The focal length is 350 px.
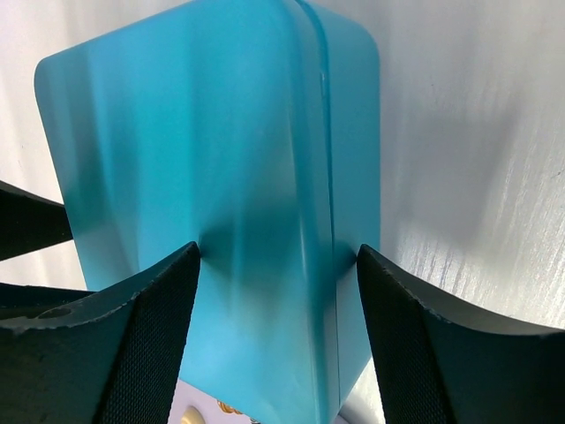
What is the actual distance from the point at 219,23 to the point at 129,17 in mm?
162

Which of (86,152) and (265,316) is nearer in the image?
(265,316)

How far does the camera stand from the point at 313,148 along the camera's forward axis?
0.108m

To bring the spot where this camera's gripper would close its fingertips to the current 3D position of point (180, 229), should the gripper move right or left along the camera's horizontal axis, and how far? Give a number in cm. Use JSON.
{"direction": "left", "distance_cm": 4.2}

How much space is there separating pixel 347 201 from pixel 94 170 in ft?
0.444

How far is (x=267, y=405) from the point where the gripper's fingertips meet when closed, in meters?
0.066

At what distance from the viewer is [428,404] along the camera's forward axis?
0.079m

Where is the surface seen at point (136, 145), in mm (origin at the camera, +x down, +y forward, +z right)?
(-30, 154, -66)

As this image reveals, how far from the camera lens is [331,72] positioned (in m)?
0.110

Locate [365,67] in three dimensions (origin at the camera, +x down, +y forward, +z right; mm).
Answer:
(-57, 136, 33)

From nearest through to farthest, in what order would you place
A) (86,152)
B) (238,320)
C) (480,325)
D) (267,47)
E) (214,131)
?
(480,325) → (267,47) → (214,131) → (238,320) → (86,152)

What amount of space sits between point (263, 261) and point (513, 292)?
0.356 feet

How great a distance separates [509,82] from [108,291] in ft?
0.501

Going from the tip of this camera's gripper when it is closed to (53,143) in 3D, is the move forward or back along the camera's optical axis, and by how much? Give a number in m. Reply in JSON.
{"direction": "forward", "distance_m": 0.051}

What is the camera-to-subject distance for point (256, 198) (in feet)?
0.391

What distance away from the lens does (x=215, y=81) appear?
116 millimetres

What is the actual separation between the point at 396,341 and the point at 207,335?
94 millimetres

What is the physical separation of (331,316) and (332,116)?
71 mm

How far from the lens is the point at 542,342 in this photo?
4.5 centimetres

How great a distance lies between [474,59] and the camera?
131mm

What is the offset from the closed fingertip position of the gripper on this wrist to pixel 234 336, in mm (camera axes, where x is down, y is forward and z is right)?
(36, 0, -19)

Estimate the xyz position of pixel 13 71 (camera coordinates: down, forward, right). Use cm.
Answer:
(-14.1, 34.3, -27.1)

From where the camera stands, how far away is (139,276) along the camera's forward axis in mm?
105

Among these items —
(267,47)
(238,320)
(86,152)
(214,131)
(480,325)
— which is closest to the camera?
(480,325)

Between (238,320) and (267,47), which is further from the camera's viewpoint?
(238,320)

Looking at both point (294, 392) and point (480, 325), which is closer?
point (480, 325)

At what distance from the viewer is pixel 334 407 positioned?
0.137 meters
